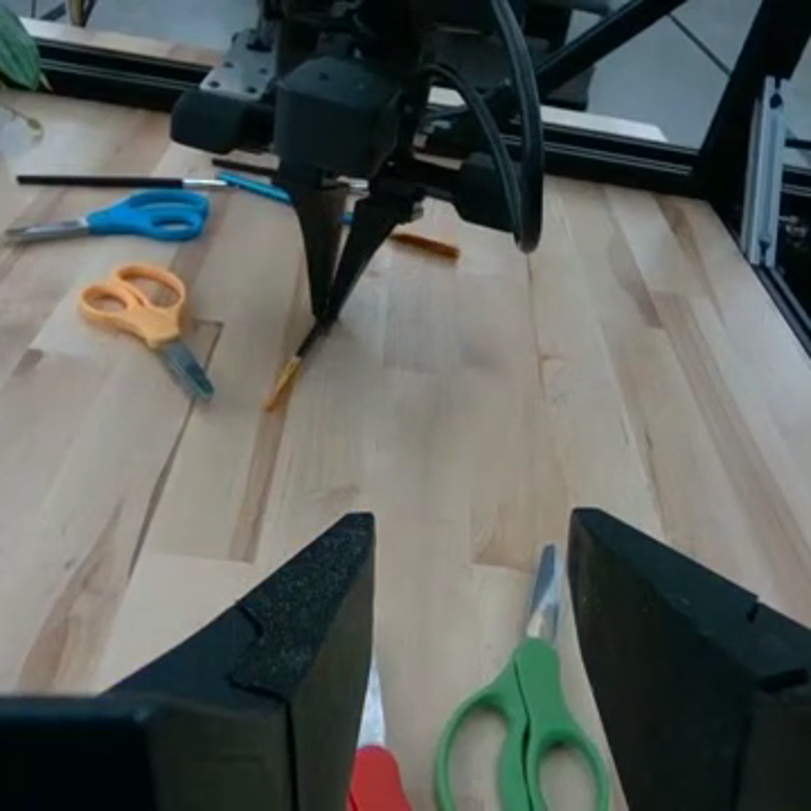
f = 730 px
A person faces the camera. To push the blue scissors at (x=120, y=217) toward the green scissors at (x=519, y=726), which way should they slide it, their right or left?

Left

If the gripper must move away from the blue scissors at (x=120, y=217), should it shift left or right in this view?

Right

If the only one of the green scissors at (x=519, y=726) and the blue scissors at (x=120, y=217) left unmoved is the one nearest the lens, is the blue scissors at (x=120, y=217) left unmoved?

No

